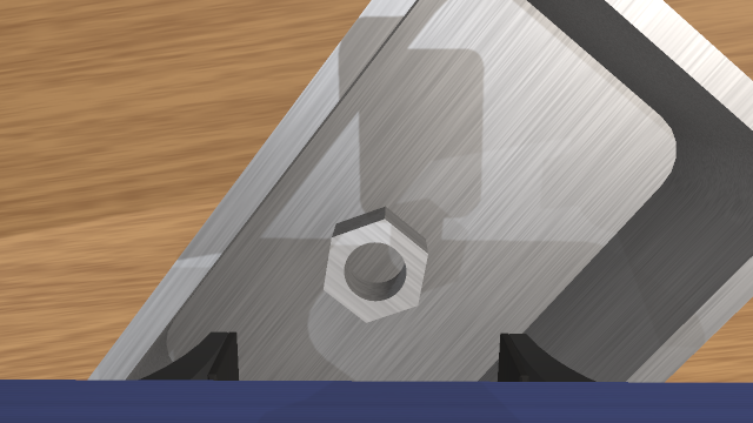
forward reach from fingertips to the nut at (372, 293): 8.5 cm
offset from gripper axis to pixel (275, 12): left by 3.1 cm, up by 7.6 cm
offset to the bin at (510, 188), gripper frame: right by 4.8 cm, up by 1.7 cm, forward by 9.4 cm
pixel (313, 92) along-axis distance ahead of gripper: 3.1 cm
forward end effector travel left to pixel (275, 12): 9.9 cm
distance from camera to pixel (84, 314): 24.0 cm
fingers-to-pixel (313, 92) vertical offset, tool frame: up by 5.4 cm
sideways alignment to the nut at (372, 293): right by 0.1 cm
